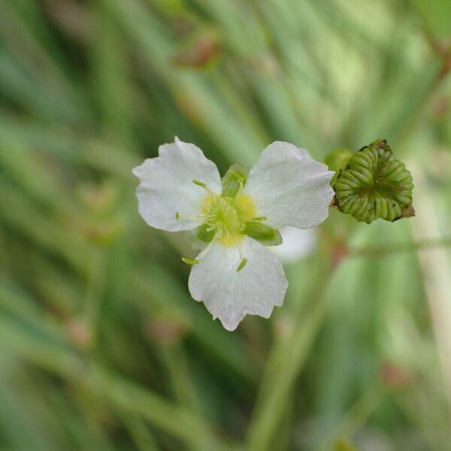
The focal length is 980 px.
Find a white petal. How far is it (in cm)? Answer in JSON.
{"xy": [237, 284], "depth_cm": 5.5}
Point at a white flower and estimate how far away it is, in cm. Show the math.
Position in the image: (234, 219)
Endpoints: (148, 158), (286, 280)
Size in pixels = √((286 - 148)² + (280 - 158)²) = 184 px
Physical size ≈ 1.0 cm
Distance = focal length · physical size / size in pixels = 980 · 1.0 / 184 = 5.3 cm
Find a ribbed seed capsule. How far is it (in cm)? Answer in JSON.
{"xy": [374, 186], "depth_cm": 5.2}
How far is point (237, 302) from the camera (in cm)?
5.5
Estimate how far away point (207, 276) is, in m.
0.056
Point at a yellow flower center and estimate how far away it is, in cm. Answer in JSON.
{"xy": [228, 216], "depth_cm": 5.7}
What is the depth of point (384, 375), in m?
0.084
